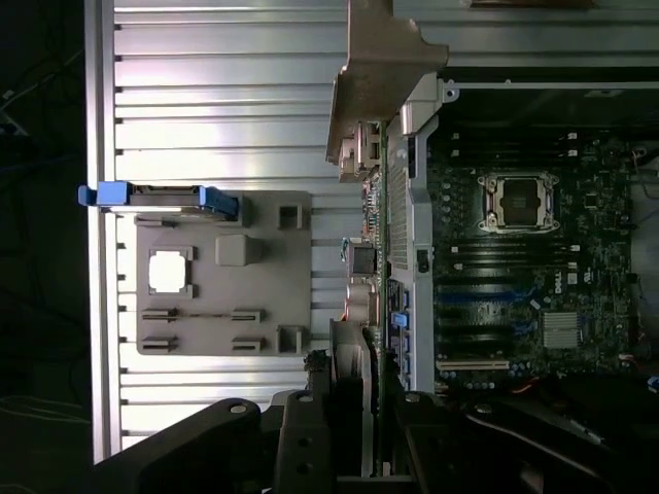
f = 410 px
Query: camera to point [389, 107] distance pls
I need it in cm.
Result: The camera is 13 cm from point [389, 107].
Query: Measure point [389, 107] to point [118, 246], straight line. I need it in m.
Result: I'd say 0.49 m.
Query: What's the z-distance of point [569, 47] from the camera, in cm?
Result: About 51 cm.
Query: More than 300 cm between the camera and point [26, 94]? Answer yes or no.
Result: No
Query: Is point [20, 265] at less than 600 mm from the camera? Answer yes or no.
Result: No
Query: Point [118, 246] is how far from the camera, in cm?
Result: About 52 cm.
